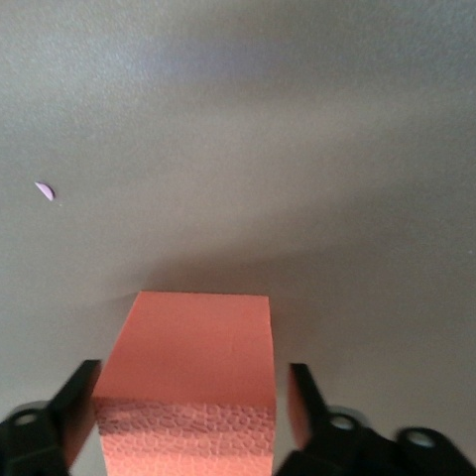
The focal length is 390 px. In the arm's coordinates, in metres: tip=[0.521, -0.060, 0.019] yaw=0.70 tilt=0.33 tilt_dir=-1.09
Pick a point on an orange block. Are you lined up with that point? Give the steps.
Orange block: pixel (183, 396)
Spot straight below the gripper: (201, 352)
Error right in the picture ≈ 0.004 m
Error up in the picture ≈ 0.037 m (measured in the arm's xy plane; from this camera angle, the point appears below the landing spot)
Picture right, in the arm's axes = (cos(yaw), sin(yaw)) = (cos(0.70), sin(0.70)) = (0.765, 0.644)
Picture up, in the arm's axes = (-sin(yaw), cos(yaw)) = (-0.644, 0.765)
Move = error right · picture right + error up · picture up = 0.004 · (0.765, 0.644) + 0.037 · (-0.644, 0.765) = (-0.021, 0.031) m
New position = tip + move = (0.521, -0.060) + (-0.021, 0.031) = (0.500, -0.029) m
Distance to move = √((-0.021)² + 0.031²) = 0.037 m
Lined up (within 0.02 m)? 0.037 ≥ 0.02, so no
